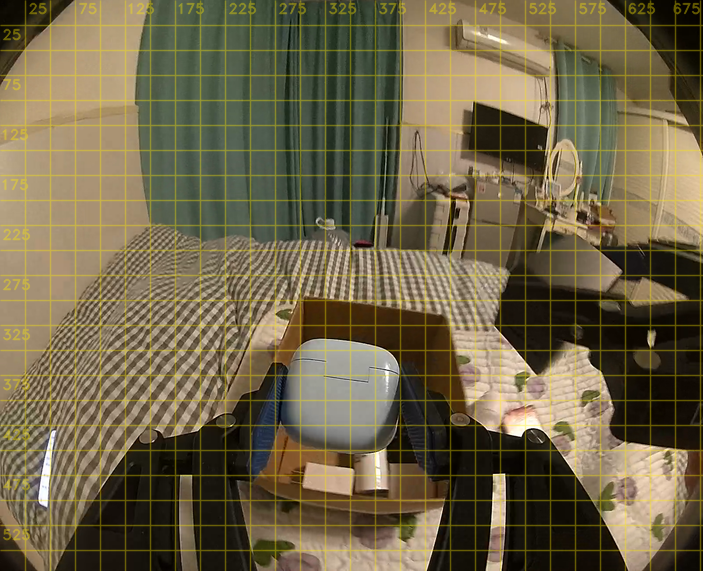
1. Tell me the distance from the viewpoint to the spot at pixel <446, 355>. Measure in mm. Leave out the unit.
287
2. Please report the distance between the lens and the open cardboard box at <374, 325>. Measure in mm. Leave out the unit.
338
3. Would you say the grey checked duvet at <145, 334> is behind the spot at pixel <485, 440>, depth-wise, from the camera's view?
Yes.
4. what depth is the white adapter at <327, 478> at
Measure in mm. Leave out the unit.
237
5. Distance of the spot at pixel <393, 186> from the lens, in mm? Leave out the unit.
2066
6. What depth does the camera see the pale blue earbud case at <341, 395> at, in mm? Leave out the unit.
96
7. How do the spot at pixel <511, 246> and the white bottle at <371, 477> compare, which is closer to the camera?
white bottle at <371, 477>
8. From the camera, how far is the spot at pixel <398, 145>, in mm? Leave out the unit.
1868
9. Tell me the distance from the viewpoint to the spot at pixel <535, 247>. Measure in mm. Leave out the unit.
1727
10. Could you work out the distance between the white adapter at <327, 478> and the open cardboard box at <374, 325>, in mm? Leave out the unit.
191
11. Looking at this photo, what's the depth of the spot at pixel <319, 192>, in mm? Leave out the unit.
2195
